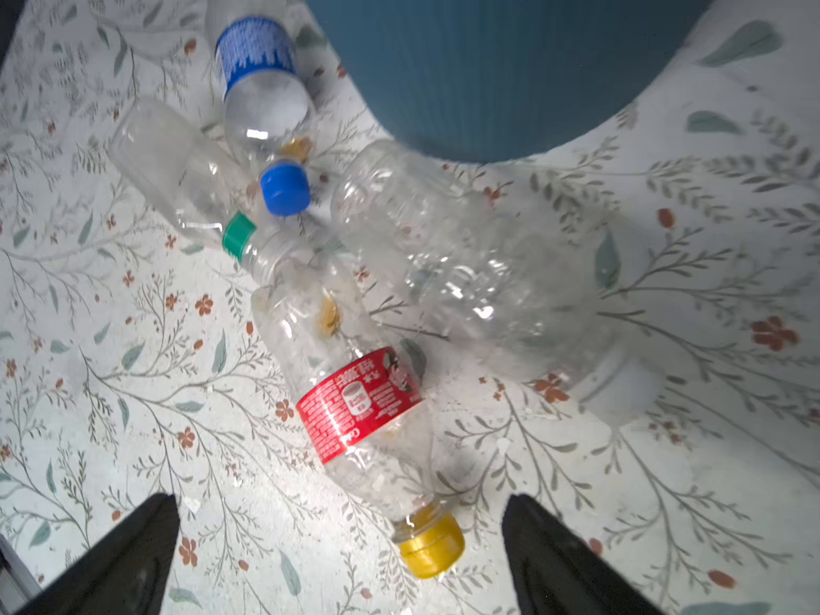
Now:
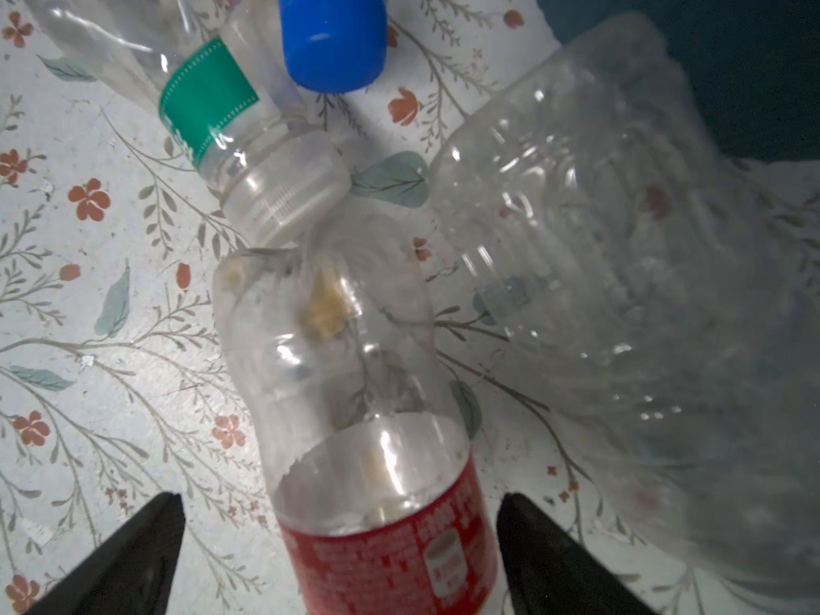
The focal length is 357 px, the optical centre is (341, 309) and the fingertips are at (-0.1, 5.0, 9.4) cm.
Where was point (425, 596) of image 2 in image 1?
[347, 415]
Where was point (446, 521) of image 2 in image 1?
[352, 378]
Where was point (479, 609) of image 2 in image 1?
[384, 425]
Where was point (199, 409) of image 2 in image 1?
[267, 401]
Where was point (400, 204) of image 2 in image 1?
[346, 252]
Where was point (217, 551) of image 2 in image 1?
[289, 493]
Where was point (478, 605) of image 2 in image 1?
[382, 422]
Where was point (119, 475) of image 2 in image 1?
[231, 454]
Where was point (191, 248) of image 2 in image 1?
[250, 312]
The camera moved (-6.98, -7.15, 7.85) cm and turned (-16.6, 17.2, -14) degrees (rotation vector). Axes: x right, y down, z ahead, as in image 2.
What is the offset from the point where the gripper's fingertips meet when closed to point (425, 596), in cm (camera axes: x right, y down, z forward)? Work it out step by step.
Match in image 1: (347, 415)
Lens distortion: small
Without the rotation = (347, 415) rotated by (16.6, -17.2, 14) degrees = (226, 296)
Parallax in y = 296 - 596 = -300 px
Pixels from centre = 296 - 309 = -13 px
Depth = (focal length * move down - pixels from centre * move ahead) / parallax = (357 * (-7.15) - (-13) * 7.85) / (-300) = (-2552.55 - (-102.05)) / (-300) = -2450.5 / (-300) = 8.2 cm
Right of the camera: about 1.9 cm
Down from the camera: about 6.2 cm
Offset = (right, down, depth) - fingertips = (1.9, 6.2, 8.2) - (-0.1, 5.0, 9.4) = (2.0, 1.2, -1.2) cm
If I closed now, would that point be between the fingertips? maybe
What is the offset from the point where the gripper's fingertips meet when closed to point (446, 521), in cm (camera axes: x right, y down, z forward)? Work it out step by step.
Match in image 1: (352, 378)
Lens distortion: small
Without the rotation = (352, 378) rotated by (16.6, -17.2, 14) degrees = (238, 262)
Parallax in y = 262 - 521 = -259 px
Pixels from centre = 262 - 309 = -47 px
Depth = (focal length * move down - pixels from centre * move ahead) / parallax = (357 * (-7.15) - (-47) * 7.85) / (-259) = (-2552.55 - (-368.95)) / (-259) = -2183.6 / (-259) = 8.4 cm
Right of the camera: about 2.5 cm
Down from the camera: about 4.7 cm
Offset = (right, down, depth) - fingertips = (2.5, 4.7, 8.4) - (-0.1, 5.0, 9.4) = (2.6, -0.3, -1.0) cm
If I closed now, would that point be between the fingertips? maybe
